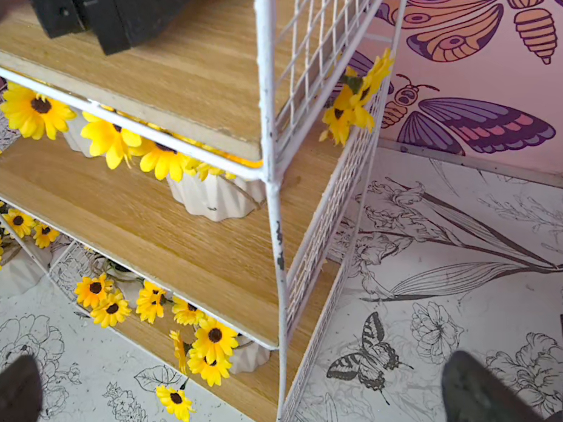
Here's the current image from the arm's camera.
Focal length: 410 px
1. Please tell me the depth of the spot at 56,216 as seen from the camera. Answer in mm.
302 mm
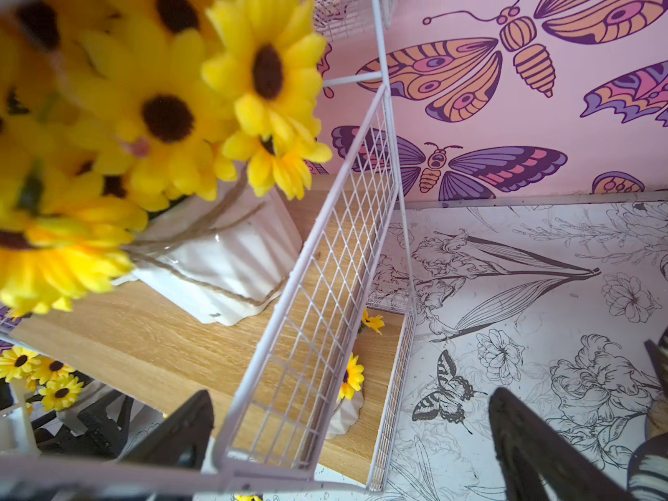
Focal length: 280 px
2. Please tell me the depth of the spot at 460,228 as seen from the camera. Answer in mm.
472 mm
